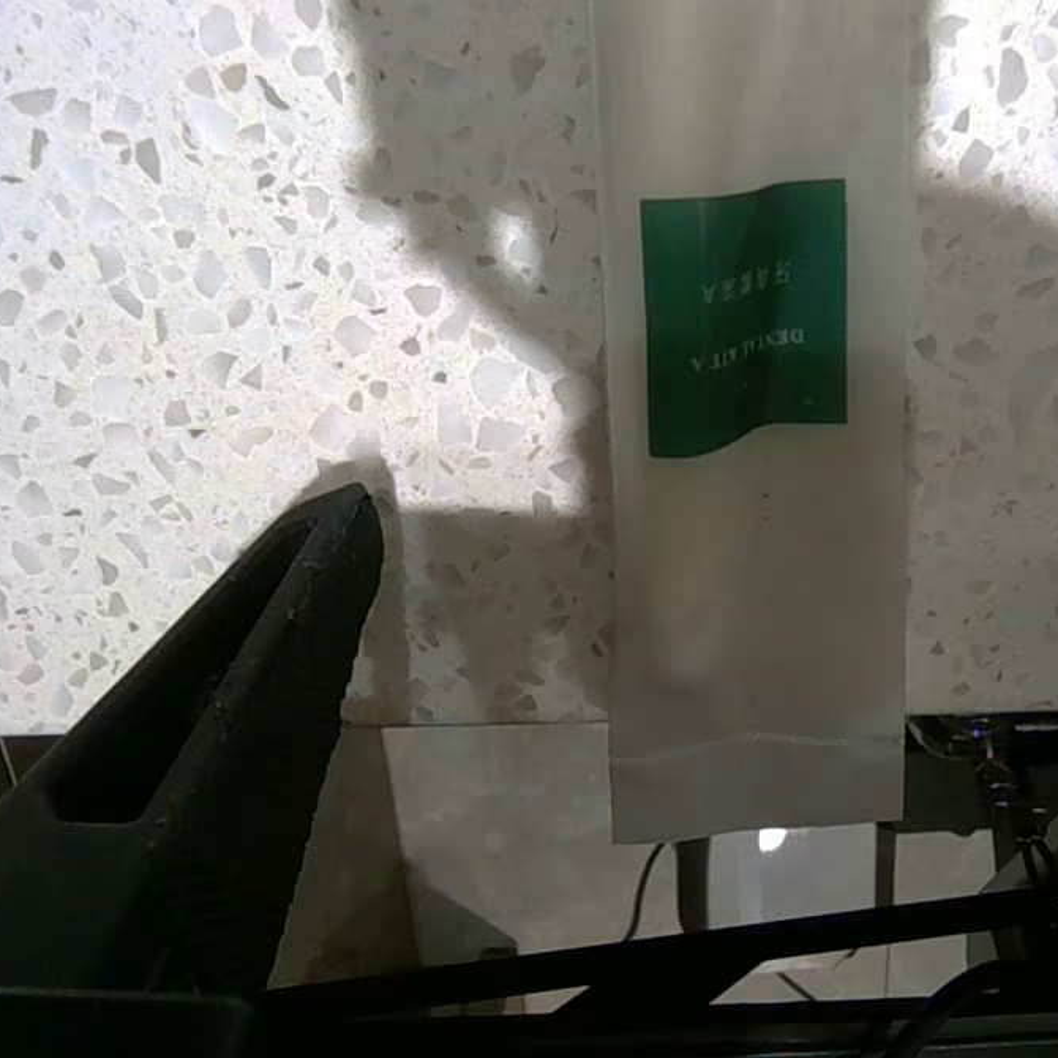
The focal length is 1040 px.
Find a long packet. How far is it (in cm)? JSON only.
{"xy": [749, 474], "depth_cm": 13.3}
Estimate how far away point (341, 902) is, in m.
1.04
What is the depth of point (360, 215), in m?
0.12
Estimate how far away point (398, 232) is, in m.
0.12
